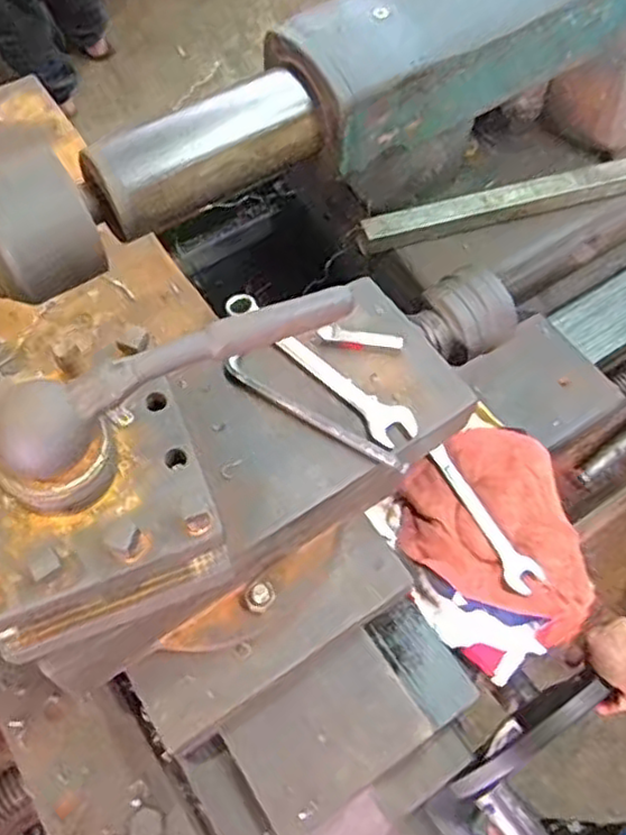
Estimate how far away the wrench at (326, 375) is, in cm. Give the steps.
Edge pixels: (243, 293), (412, 439)
Physical span across the line of sight ≈ 16.0 cm
Apparent span = √((412 − 243)² + (439 − 293)²) = 223 px
Focal length ≈ 740 px
Depth = focal length × physical span ÷ apparent span = 740 × 16.0 ÷ 223 = 53.1 cm
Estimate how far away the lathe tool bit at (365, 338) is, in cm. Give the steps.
Edge pixels: (316, 332), (403, 347)
Physical span across the line of sight ≈ 6.5 cm
Apparent span = √((403 − 316)² + (347 − 332)²) = 88 px
Depth = focal length × physical span ÷ apparent span = 740 × 6.5 ÷ 88 = 54.7 cm
